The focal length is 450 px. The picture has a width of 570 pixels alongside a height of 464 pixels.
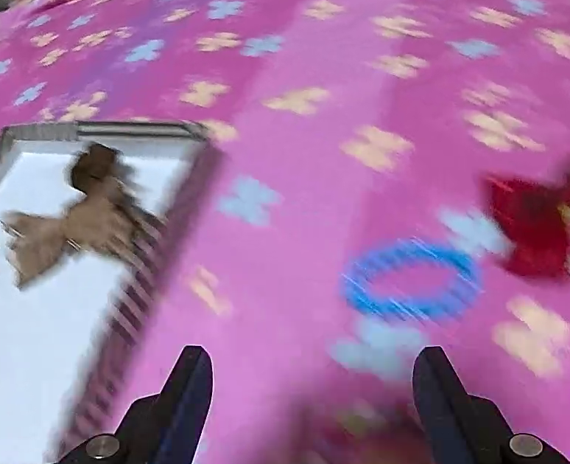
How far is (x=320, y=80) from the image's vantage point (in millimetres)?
368

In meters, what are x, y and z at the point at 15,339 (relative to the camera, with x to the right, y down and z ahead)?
(-0.184, 0.071, 0.263)

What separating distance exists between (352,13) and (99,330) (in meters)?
0.392

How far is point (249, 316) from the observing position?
0.817 ft

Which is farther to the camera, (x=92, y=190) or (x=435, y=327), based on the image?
(x=92, y=190)

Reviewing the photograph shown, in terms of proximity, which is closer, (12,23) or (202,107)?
(202,107)

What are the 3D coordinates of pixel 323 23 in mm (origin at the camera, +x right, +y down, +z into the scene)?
(38, -214, 430)

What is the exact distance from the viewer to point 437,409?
0.091 meters

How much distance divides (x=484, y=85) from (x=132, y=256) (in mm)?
298

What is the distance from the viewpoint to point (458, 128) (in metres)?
0.310

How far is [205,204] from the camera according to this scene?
30.3 cm

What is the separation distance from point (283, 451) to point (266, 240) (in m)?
0.126

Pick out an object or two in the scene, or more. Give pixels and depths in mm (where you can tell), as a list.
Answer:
- pink flowered bedspread [302, 74]: 378 mm
- red bow [537, 220]: 235 mm
- blue ring scrunchie [409, 284]

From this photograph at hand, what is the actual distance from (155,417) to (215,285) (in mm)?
180

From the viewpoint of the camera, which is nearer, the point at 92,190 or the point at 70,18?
the point at 92,190

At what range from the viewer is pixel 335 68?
1.232 feet

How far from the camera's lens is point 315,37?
413 millimetres

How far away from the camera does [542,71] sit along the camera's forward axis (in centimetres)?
33.9
